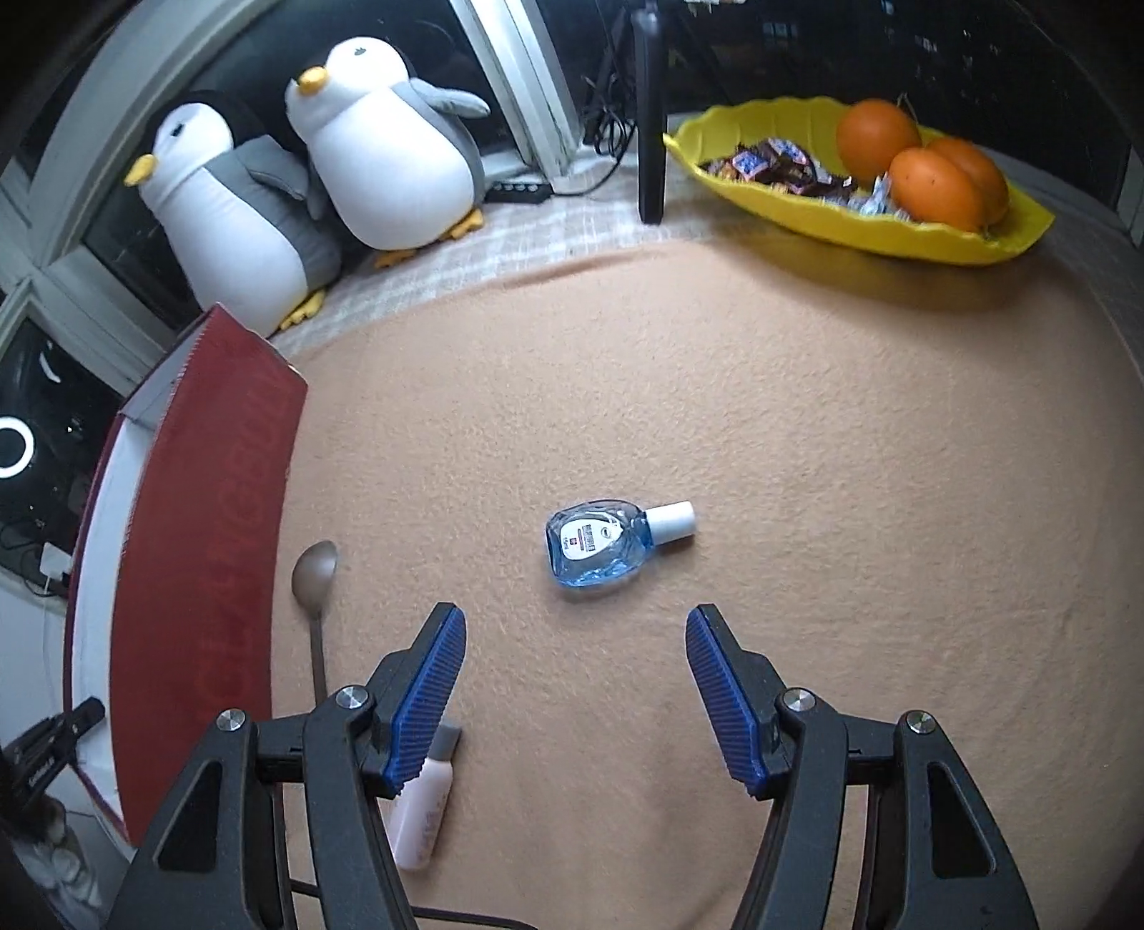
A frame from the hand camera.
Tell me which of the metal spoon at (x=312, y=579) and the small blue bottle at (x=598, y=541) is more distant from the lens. the metal spoon
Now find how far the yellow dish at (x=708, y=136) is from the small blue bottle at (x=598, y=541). ~0.296 m
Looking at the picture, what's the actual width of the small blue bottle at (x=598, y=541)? ~0.028 m
